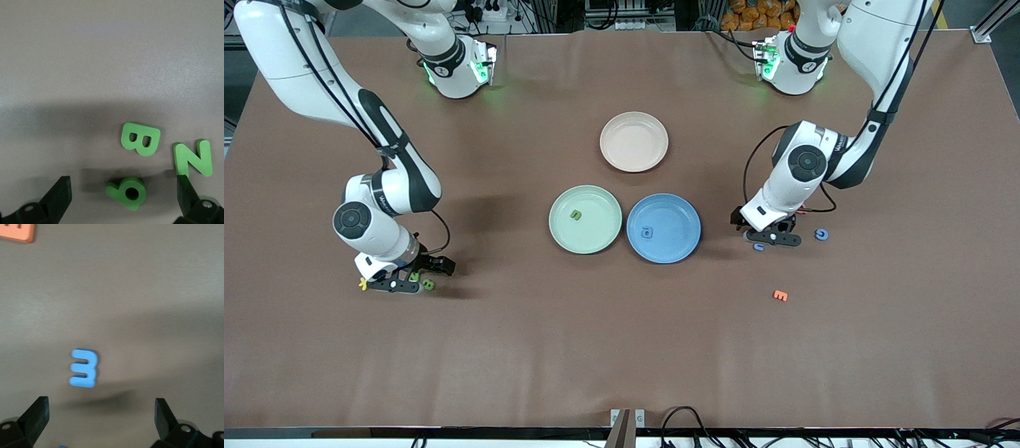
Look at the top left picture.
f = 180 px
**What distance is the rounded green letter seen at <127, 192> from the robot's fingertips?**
0.012 metres.

